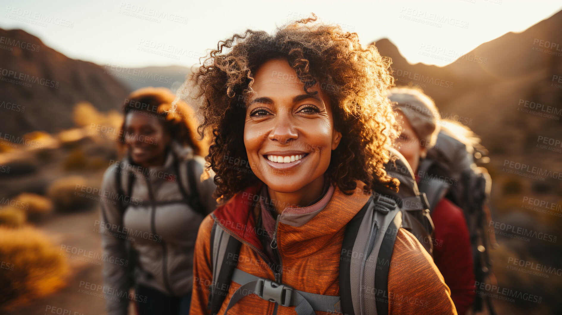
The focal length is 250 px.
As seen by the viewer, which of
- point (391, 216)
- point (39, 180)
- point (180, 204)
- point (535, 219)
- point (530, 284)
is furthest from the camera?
point (39, 180)

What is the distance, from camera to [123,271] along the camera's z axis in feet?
8.73

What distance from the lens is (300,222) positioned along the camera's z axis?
51.8 inches

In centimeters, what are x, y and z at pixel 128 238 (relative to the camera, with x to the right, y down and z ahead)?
(-157, 83, 260)

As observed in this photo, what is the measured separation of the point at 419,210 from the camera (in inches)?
67.2

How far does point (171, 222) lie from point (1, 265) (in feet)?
17.5

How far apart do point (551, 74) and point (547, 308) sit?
19703mm

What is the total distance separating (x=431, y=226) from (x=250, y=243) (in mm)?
1295

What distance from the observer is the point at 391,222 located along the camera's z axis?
1.30 m

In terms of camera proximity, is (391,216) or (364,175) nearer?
(391,216)

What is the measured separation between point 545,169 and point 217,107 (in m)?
18.4

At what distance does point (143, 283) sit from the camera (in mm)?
2662

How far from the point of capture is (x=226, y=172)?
1824 mm

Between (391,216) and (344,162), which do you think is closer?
(391,216)

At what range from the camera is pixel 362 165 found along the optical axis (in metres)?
1.59

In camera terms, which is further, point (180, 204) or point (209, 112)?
point (180, 204)

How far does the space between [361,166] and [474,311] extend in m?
2.90

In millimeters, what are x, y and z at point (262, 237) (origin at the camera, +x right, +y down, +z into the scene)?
(-116, 506, 1591)

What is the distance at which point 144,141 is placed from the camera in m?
2.59

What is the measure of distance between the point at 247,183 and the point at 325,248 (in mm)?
759

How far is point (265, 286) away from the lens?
4.51 feet

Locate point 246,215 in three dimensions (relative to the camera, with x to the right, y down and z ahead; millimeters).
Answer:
(-216, 365, 1581)

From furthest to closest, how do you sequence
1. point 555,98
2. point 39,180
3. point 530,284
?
point 555,98 > point 39,180 > point 530,284
